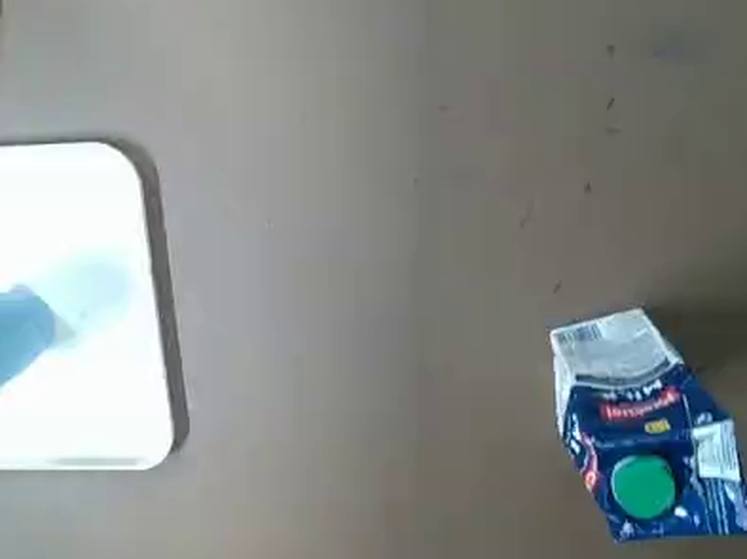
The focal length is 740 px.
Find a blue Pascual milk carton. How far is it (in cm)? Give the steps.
Pixel: (647, 436)
Endpoints: (566, 448), (726, 413)
Apparent size = √((726 − 566)² + (448 − 413)²) = 164 px
Physical size ≈ 8.8 cm
Depth = focal length × physical size / apparent size = 740 × 8.8 / 164 = 39.7 cm
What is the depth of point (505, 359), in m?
0.571
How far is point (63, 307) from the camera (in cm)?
58.4
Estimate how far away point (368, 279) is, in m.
0.564
